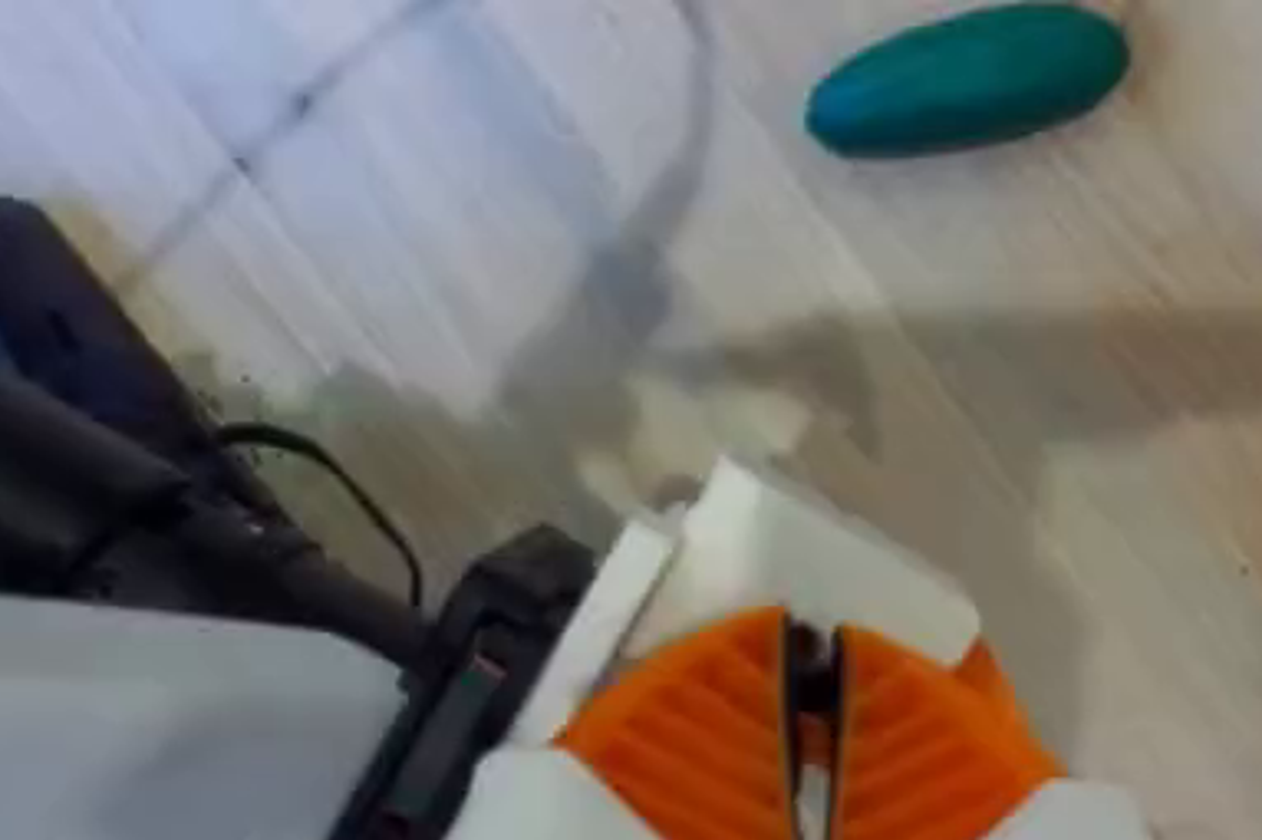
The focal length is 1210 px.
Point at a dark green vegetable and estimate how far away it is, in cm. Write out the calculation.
Position in the image: (986, 77)
Endpoints: (808, 112), (1128, 48)
Size in the image = sqrt((1128 - 808)**2 + (112 - 48)**2) = 326 px
True size ~ 8.8 cm
Distance from the camera = focal length * true size / size in the image = 1210 * 8.8 / 326 = 32.7 cm
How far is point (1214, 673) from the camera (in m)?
0.381
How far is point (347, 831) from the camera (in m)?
0.185
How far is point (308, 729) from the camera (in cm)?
17.1
